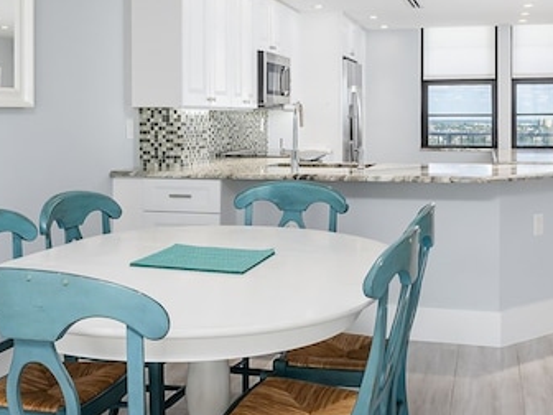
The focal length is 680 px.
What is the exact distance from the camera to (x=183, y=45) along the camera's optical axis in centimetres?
412

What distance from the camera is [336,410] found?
69.7 inches

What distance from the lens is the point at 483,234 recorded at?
3614 mm

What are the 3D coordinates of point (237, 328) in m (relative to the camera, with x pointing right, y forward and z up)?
(-0.08, 1.53, -0.26)

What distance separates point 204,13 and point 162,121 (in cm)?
74

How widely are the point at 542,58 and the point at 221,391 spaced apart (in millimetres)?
6383

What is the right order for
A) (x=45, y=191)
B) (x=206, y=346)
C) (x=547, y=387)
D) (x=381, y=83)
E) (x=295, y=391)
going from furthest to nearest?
(x=381, y=83), (x=45, y=191), (x=547, y=387), (x=295, y=391), (x=206, y=346)

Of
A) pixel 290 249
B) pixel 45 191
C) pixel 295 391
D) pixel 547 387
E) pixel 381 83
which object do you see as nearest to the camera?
pixel 295 391

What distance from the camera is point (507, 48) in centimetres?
728

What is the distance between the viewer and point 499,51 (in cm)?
729

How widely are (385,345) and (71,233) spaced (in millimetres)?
1611

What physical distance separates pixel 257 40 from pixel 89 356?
396 cm

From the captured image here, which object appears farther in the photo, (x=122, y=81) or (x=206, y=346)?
(x=122, y=81)

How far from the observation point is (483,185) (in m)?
3.55

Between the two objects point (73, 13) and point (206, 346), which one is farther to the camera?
point (73, 13)

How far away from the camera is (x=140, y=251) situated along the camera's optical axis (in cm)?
240

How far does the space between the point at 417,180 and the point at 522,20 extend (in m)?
4.04

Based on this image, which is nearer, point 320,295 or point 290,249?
point 320,295

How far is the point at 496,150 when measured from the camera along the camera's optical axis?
720 cm

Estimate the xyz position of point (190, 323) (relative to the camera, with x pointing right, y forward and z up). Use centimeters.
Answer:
(-19, 157, -26)

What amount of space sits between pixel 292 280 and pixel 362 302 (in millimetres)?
280

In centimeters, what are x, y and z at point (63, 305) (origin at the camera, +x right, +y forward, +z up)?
(-39, 133, -18)

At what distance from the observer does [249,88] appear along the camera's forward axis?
5087 millimetres
